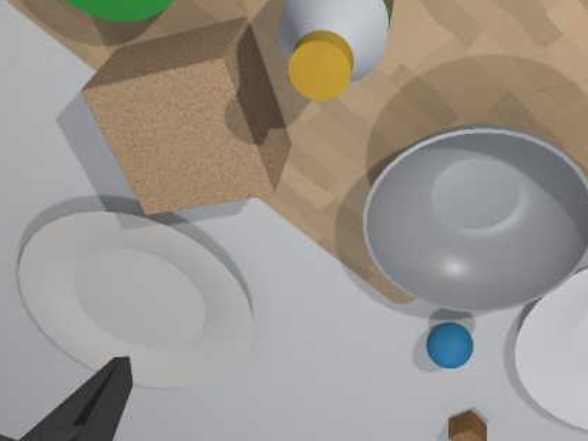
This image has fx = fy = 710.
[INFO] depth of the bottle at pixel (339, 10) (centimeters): 35.2
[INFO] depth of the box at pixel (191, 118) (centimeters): 46.0
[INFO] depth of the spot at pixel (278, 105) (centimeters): 51.9
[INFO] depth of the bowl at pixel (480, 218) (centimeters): 54.2
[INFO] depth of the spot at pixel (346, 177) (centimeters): 54.6
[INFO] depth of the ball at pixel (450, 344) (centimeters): 58.8
